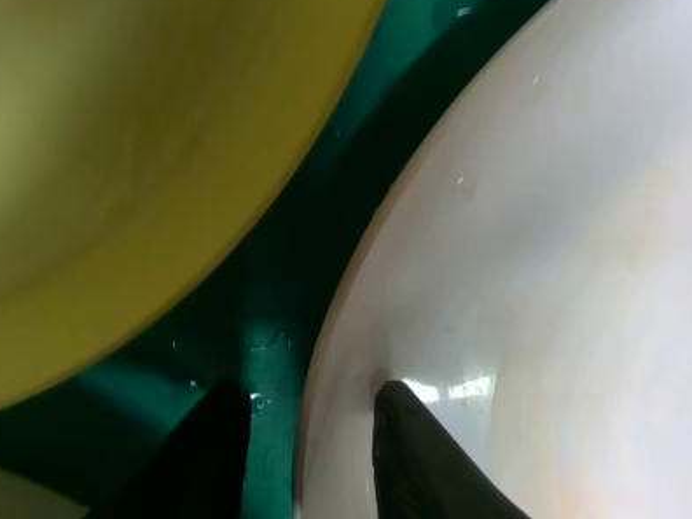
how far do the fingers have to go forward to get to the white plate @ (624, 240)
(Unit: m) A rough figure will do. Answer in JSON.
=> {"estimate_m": 0.01}
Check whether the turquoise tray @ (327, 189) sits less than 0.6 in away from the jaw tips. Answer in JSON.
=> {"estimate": false}
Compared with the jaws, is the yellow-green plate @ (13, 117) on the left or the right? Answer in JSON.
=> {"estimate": "left"}
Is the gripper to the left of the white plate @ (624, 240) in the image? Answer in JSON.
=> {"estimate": true}
